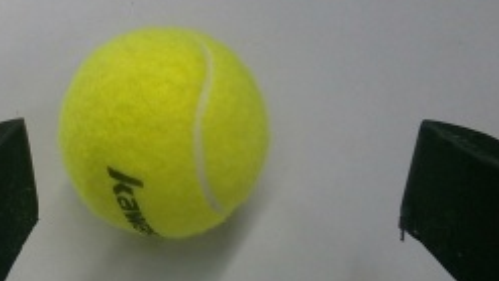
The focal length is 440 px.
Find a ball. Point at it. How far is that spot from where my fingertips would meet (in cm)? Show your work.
Where the fingertips would meet: pixel (210, 161), depth ≈ 10.8 cm
Ball: pixel (164, 130), depth ≈ 11.0 cm
Ahead = object depth - fingertip depth = 11.0 - 10.8 = 0.2 cm
Right of the fingertips ≈ -1.1 cm
Down from the fingertips ≈ -0.8 cm
Total distance = √(ahead² + right² + down²) = √(0.2² + (-1.1)² + (-0.8)²) = 1.4 cm
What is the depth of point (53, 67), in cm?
18.9
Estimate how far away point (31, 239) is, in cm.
15.2
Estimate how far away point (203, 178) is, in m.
0.12
